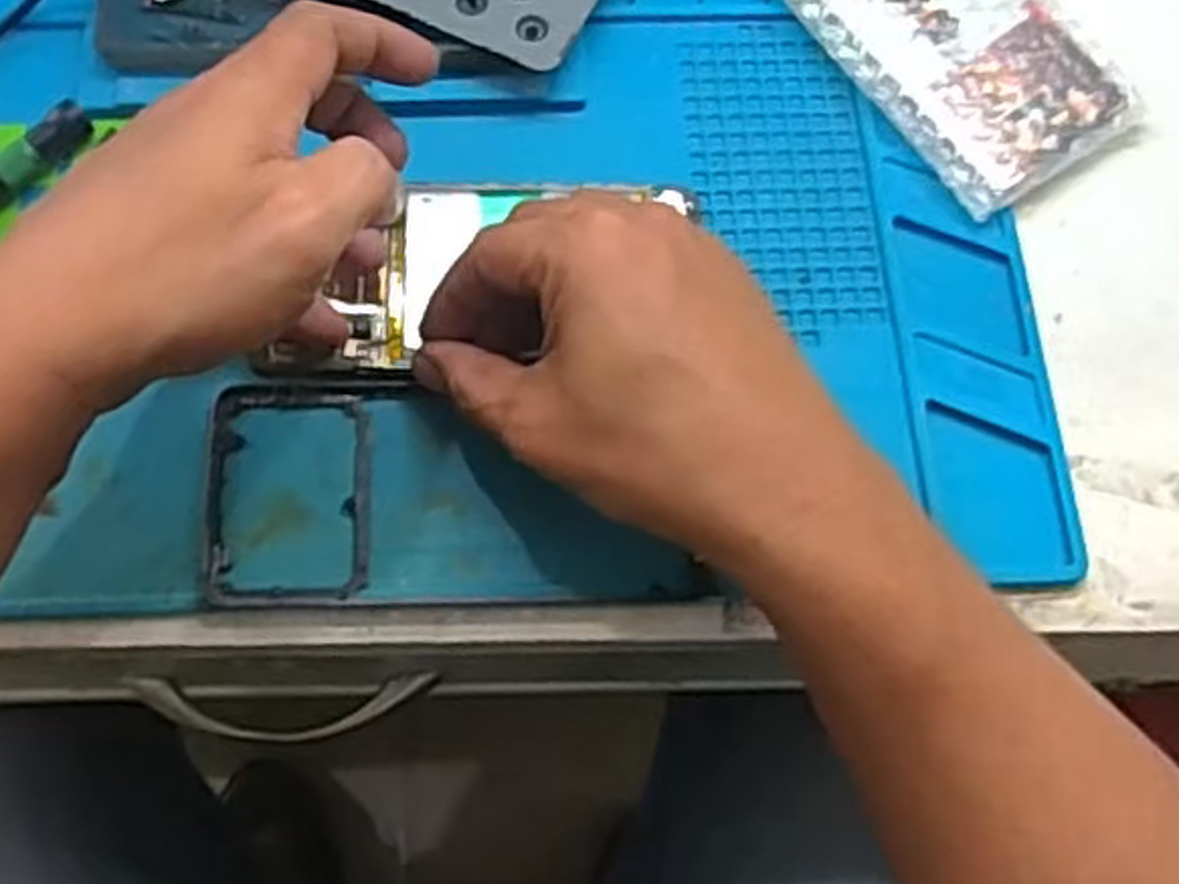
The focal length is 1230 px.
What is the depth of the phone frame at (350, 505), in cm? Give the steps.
Endpoints: (285, 385), (285, 606)
Physical span ≈ 7.3 cm
Span in the image = 606 − 385 = 221 px
Depth = focal length × physical span / span in the image = 1230 × 7.3 / 221 = 40.6 cm
